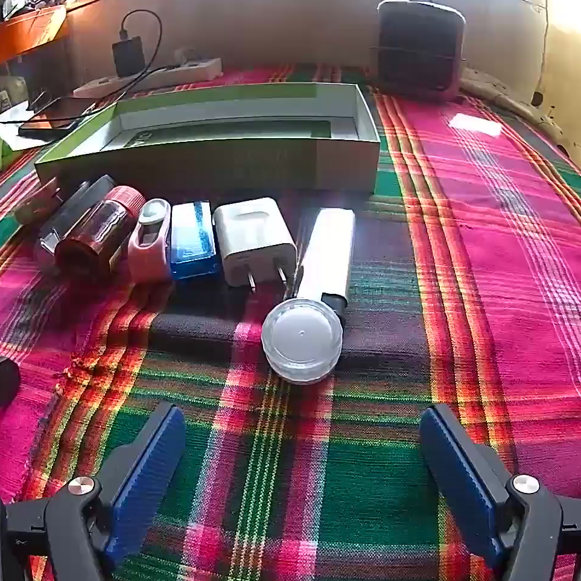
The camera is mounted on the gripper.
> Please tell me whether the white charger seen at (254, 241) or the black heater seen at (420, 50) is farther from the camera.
the black heater
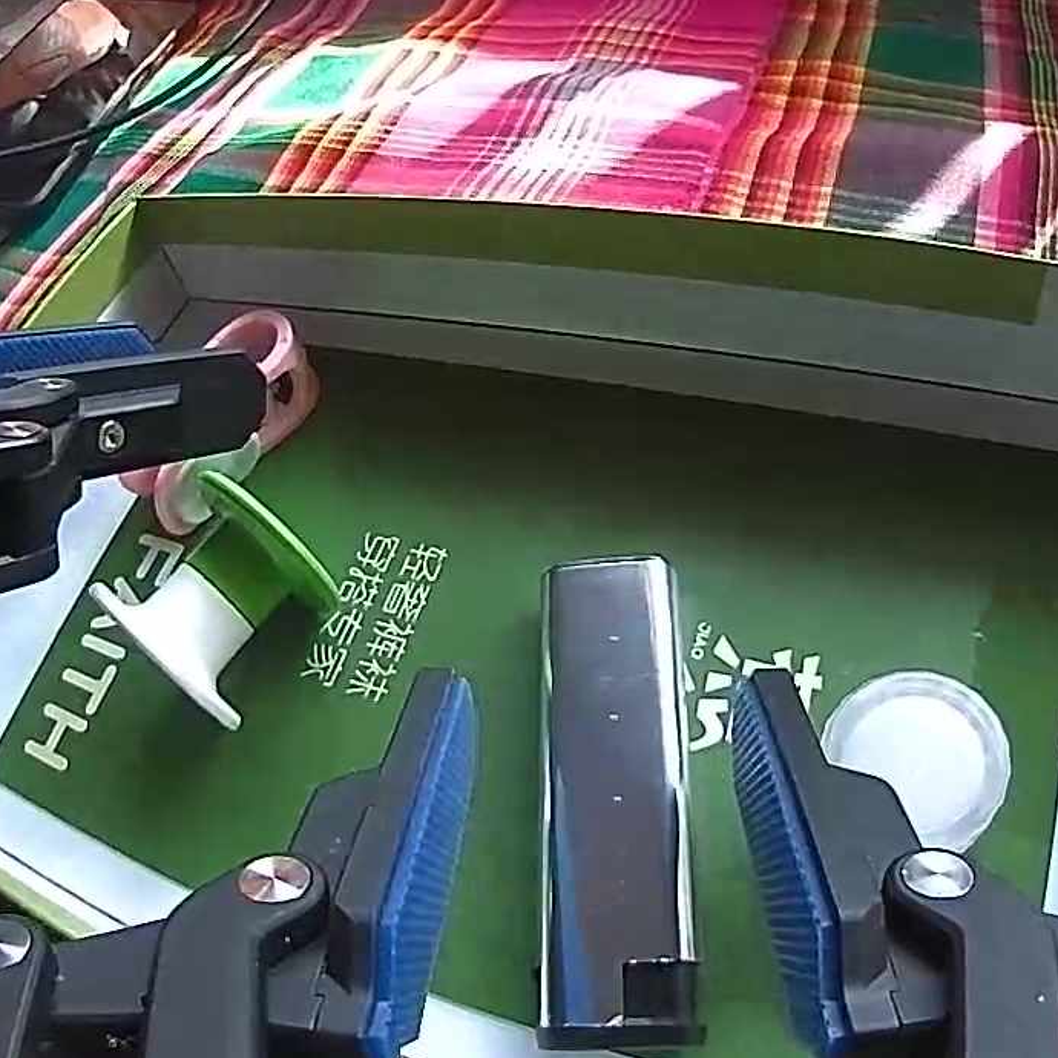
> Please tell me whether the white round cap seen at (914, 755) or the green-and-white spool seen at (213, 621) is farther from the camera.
the green-and-white spool
